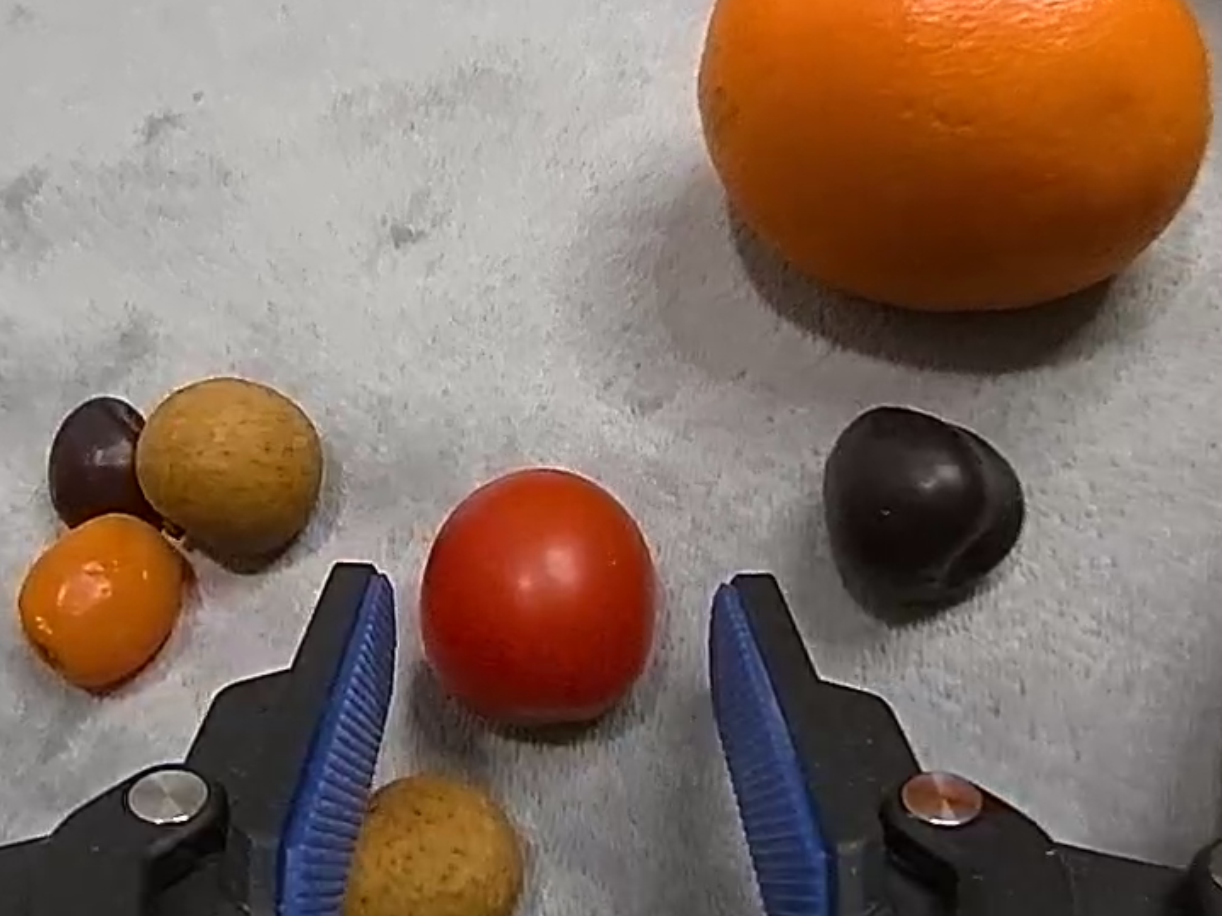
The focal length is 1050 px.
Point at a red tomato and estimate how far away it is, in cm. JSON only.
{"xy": [537, 583], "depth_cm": 12.2}
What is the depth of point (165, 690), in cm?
14.9
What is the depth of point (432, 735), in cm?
13.8
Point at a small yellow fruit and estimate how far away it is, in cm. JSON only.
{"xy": [434, 882], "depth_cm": 10.8}
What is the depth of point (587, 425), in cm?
16.1
